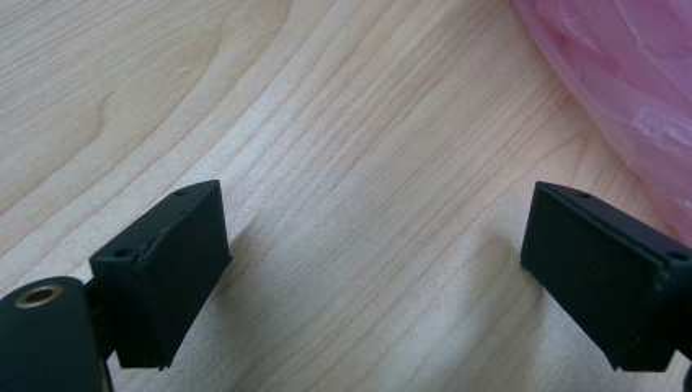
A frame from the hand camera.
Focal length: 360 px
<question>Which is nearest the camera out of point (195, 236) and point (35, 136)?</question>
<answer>point (195, 236)</answer>
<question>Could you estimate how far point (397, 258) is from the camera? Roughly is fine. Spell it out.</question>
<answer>one hundred one millimetres</answer>
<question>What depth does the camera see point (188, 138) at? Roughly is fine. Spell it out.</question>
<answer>one hundred nineteen millimetres</answer>
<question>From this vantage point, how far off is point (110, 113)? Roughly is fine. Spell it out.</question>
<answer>one hundred twenty-three millimetres</answer>
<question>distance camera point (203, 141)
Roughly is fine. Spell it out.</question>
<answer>one hundred eighteen millimetres</answer>
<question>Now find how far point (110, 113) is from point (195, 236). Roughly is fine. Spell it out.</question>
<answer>eighty millimetres</answer>
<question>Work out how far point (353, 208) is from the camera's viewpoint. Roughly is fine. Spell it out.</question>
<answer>one hundred eight millimetres</answer>
